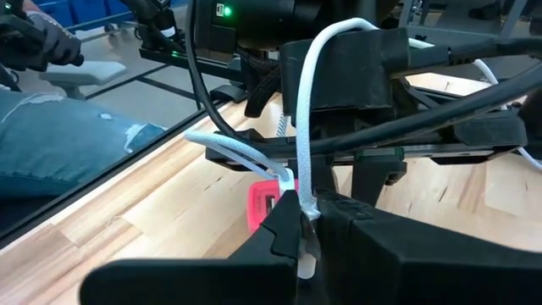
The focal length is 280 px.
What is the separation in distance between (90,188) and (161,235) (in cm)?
7.7

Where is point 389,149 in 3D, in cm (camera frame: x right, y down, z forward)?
(6.3, -0.2, 14.7)

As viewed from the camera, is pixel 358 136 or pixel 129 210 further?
pixel 129 210

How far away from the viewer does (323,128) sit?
0.473ft

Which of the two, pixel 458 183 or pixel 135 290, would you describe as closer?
pixel 135 290

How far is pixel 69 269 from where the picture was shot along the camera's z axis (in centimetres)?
15.7

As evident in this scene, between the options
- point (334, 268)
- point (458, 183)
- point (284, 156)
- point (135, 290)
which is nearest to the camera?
point (135, 290)

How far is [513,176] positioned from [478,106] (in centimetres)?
13.9

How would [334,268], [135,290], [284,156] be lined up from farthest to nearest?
[284,156] > [334,268] > [135,290]

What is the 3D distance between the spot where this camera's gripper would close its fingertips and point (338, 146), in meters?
0.03

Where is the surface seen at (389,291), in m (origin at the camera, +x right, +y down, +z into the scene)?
(0.018, 0.021, 0.043)

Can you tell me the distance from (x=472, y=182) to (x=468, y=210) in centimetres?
2.7

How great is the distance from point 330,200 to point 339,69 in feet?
0.24

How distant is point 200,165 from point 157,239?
65mm

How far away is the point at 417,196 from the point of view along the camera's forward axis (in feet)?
0.60

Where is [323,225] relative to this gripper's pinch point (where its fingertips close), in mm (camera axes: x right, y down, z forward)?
(4, 2, -31)

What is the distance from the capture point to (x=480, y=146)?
14.5cm

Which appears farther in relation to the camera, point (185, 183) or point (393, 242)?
point (185, 183)

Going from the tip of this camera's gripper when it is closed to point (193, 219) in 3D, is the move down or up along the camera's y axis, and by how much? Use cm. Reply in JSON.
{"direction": "down", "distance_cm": 2.4}

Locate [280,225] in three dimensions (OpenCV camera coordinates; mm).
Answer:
(2, 19, 73)

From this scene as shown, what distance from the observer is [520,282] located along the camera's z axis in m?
0.04

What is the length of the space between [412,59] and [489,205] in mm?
115

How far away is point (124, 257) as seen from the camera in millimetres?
169

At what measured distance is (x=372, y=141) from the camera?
11.4 cm

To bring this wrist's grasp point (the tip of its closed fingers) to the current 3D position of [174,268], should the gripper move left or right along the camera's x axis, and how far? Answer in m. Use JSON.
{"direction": "left", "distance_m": 0.023}

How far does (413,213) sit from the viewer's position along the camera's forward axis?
0.571 feet

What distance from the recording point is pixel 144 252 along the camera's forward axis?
0.17m
